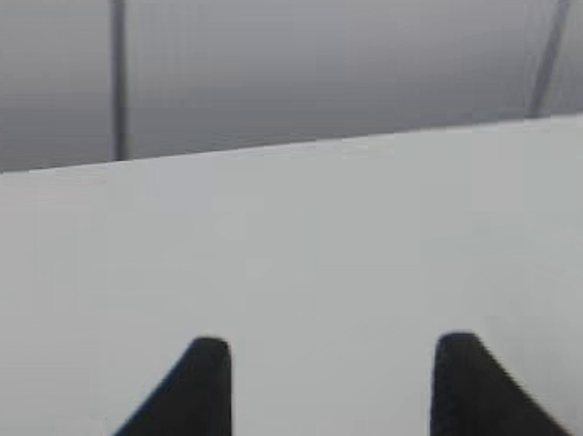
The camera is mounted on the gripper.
Seen from the camera, of the spot at pixel (549, 80) and the spot at pixel (196, 77) the further one is the spot at pixel (549, 80).
Along the camera's viewing axis, the spot at pixel (212, 100) is 60 centimeters out.
The spot at pixel (5, 96) appears at a camera distance of 55 centimeters.
The depth at the spot at pixel (414, 5) is 60 centimeters.
The spot at pixel (39, 301) has a depth from the camera of 41 centimeters.
